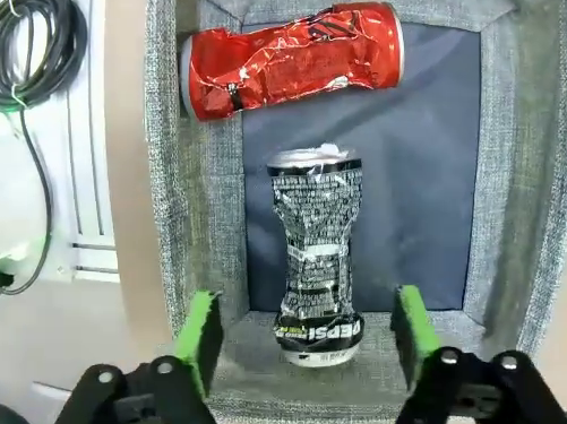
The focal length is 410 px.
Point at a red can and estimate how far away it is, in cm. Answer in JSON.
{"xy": [293, 60], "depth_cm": 21.5}
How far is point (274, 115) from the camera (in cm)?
26.4
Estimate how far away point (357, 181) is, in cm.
23.1
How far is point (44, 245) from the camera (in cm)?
42.4
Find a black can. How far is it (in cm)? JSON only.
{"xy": [316, 250], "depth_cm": 23.0}
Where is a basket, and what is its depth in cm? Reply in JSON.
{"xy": [191, 136], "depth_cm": 24.6}
